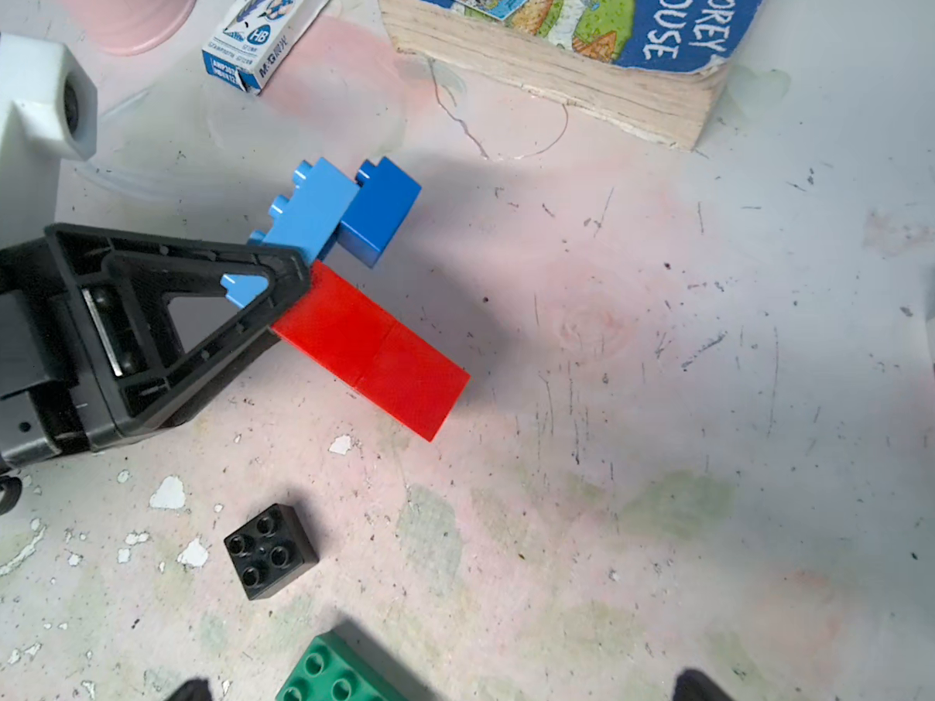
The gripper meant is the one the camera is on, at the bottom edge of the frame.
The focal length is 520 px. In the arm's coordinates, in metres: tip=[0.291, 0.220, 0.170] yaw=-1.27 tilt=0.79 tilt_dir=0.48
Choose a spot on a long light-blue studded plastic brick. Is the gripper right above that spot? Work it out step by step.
Long light-blue studded plastic brick: pixel (315, 215)
Where the gripper would land: (493, 624)
Offset right in the picture ≈ -0.055 m
Offset up in the picture ≈ 0.140 m
Picture right, in the arm's axes = (cos(yaw), sin(yaw)) = (cos(-1.27), sin(-1.27)) = (0.296, -0.955)
Picture up, in the arm's axes = (-sin(yaw), cos(yaw)) = (0.955, 0.296)
Move = offset right · picture right + offset up · picture up = -0.055 · (0.296, -0.955) + 0.140 · (0.955, 0.296) = (0.117, 0.094) m
Goal = tip + move = (0.291, 0.220) + (0.117, 0.094) = (0.408, 0.314) m
Distance to move = √(0.117² + 0.094²) = 0.150 m
Lined up (within 0.02 m)? 0.150 ≥ 0.02, so no
